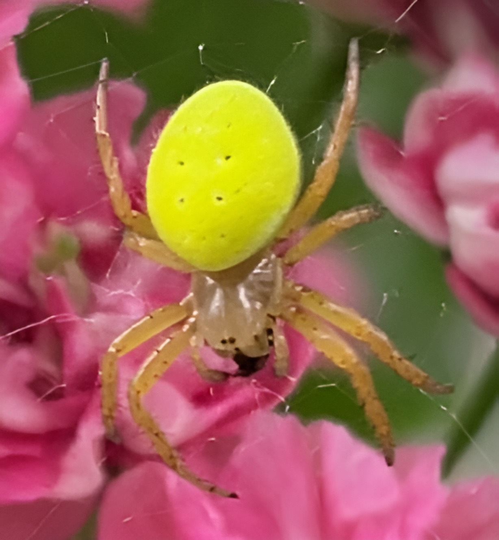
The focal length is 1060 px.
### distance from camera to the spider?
1.2 inches

